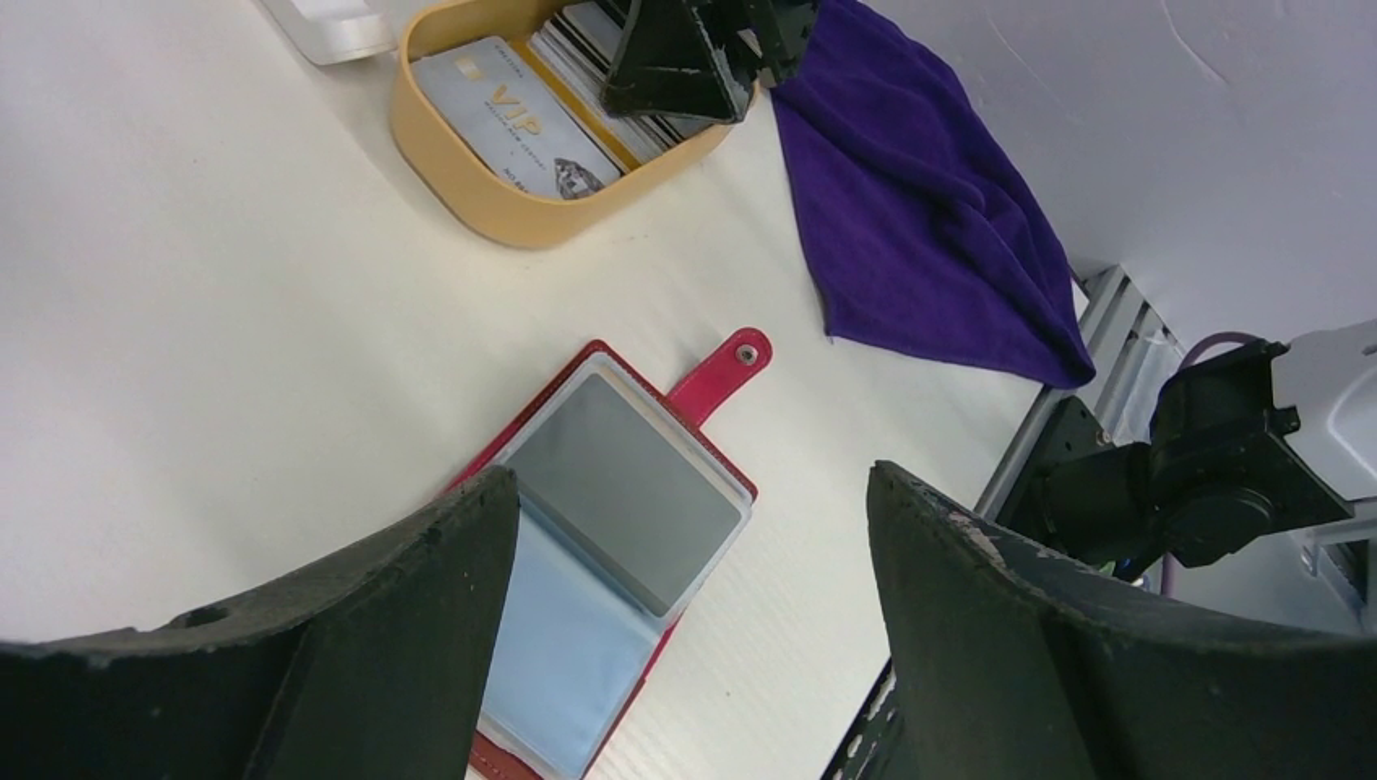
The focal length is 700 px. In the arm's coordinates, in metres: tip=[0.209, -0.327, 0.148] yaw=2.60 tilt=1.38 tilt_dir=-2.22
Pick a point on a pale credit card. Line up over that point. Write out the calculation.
Pale credit card: at (489, 96)
Where the gripper would land: (509, 592)
Error right in the image: about -0.042 m
Error up in the image: about 0.196 m
Image right, in the arm's axes = (cos(yaw), sin(yaw)) = (cos(2.60), sin(2.60)) = (-0.857, 0.516)
Image up, in the arm's axes = (-sin(yaw), cos(yaw)) = (-0.516, -0.857)
Move = error right * image right + error up * image up = -0.042 * (-0.857, 0.516) + 0.196 * (-0.516, -0.857) = (-0.065, -0.190) m
Goal = tip + move = (0.209, -0.327) + (-0.065, -0.190) = (0.144, -0.517) m
Distance to move = sqrt((-0.065)^2 + (-0.190)^2) = 0.201 m
Lined up before moving (within 0.02 m)? 0.201 >= 0.02, so no
